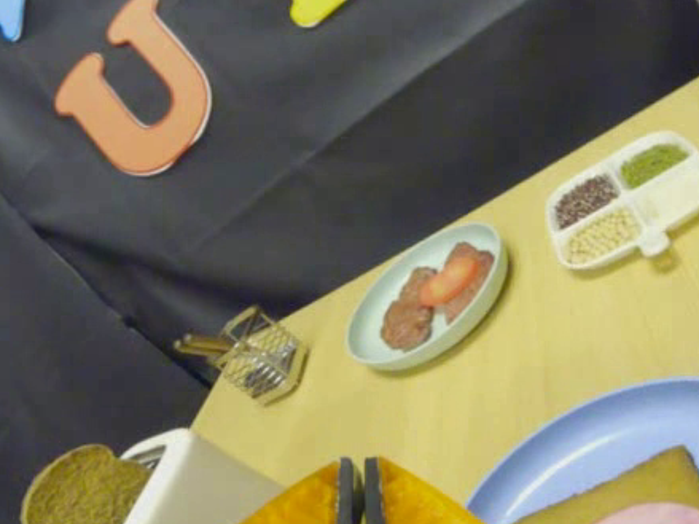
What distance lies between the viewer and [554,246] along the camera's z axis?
444mm

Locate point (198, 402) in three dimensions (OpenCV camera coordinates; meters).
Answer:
(-0.336, 0.357, 1.062)

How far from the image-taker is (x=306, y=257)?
2.987 feet

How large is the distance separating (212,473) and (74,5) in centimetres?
96.1

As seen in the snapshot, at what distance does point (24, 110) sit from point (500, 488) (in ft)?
3.681

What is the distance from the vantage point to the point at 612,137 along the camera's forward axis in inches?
21.51

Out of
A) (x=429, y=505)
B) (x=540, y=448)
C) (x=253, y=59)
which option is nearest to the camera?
(x=429, y=505)

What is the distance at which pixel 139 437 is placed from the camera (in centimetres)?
95.6

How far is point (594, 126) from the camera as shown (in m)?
0.675

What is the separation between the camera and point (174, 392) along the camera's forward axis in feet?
3.412

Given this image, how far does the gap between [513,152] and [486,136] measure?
0.164 ft

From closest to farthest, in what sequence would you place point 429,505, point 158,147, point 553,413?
point 429,505 < point 553,413 < point 158,147

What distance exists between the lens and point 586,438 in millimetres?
257

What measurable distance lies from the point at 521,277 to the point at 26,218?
102.2 cm

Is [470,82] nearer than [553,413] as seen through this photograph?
No

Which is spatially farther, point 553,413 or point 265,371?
point 265,371

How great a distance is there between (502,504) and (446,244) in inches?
15.50

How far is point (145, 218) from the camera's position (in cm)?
94.3

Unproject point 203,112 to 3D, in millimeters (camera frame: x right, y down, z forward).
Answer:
(-253, -288, 816)

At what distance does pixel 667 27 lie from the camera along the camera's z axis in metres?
0.561

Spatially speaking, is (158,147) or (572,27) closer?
(572,27)

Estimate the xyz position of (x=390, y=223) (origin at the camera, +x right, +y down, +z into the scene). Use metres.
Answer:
(0.068, -0.072, 0.839)

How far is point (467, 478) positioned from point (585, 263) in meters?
0.217
